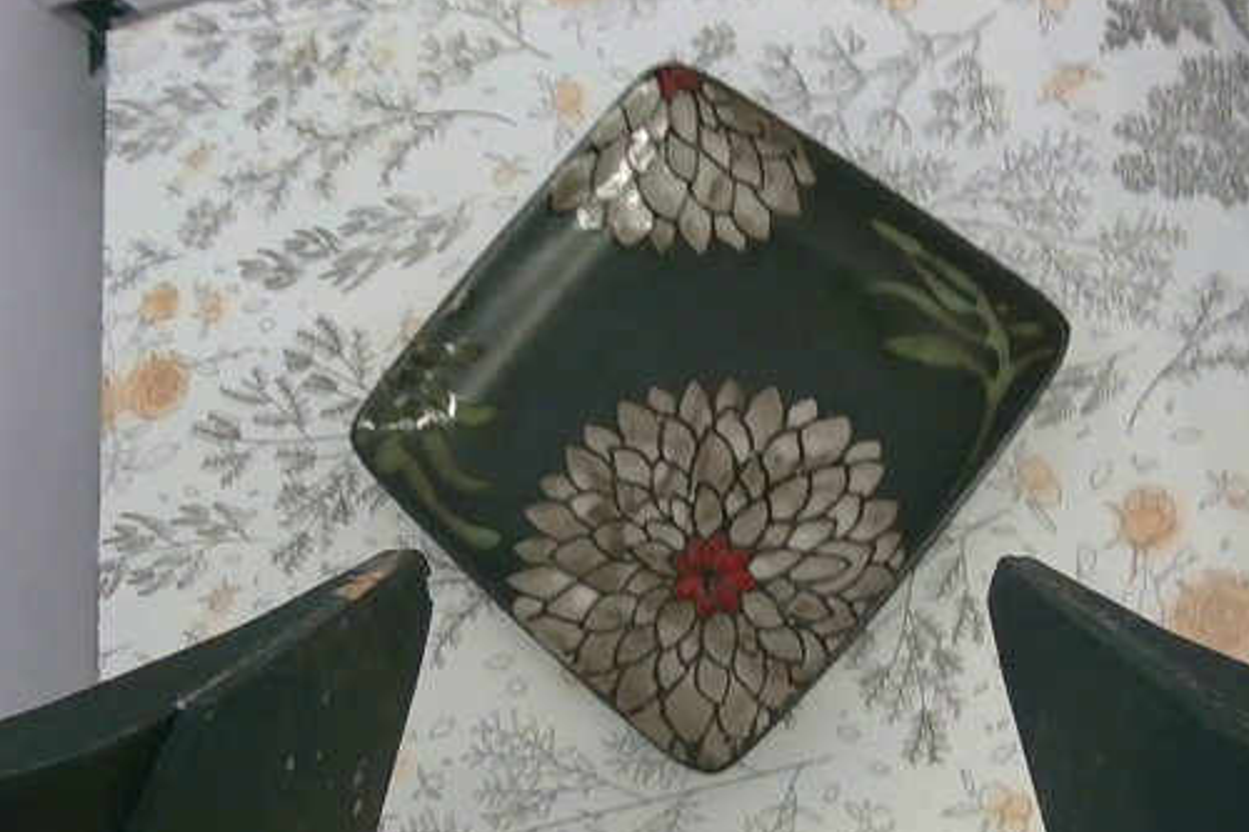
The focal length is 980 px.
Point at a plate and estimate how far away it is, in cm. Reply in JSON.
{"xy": [695, 413], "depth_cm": 35.2}
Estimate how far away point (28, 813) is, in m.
0.06
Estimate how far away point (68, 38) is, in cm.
49.4
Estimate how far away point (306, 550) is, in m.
0.38
